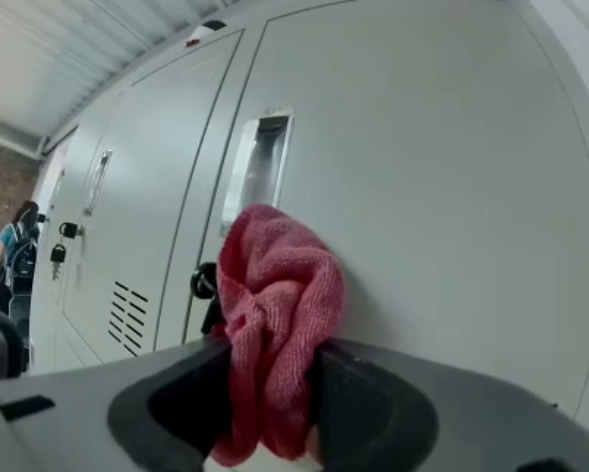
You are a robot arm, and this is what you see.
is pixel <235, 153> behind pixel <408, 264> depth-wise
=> yes
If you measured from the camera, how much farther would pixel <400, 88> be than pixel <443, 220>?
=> 2.1 centimetres
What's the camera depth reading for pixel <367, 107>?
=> 13.3 centimetres
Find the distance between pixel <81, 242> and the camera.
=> 24.0 centimetres
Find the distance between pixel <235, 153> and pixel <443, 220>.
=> 14.8 centimetres
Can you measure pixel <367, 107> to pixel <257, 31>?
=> 18.0 centimetres
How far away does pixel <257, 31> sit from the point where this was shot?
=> 19.3 centimetres
